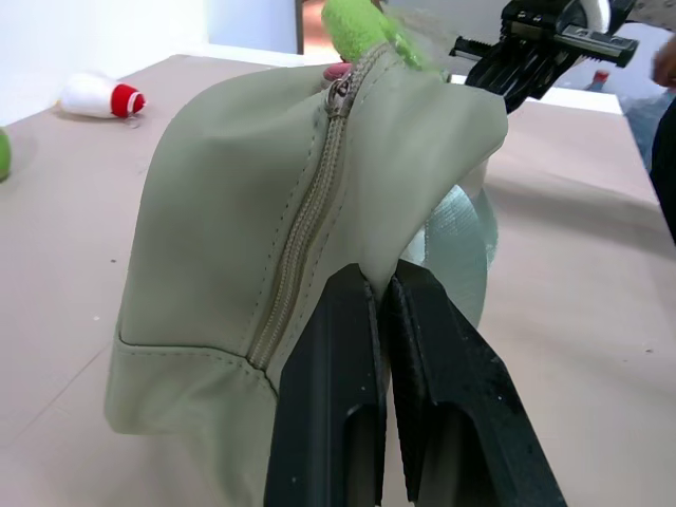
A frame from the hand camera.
- point (60,111) ↔ the zipper at (307,226) distance: 627 millimetres
- the zipper at (307,226) distance from viewpoint: 110 millimetres
- camera-to-point (60,111) distance: 572 millimetres
- point (434,85) distance from lens: 107 millimetres
- point (474,263) depth: 123 millimetres
- measured depth of point (579,15): 250 millimetres
- point (183,191) distance to camera: 114 millimetres
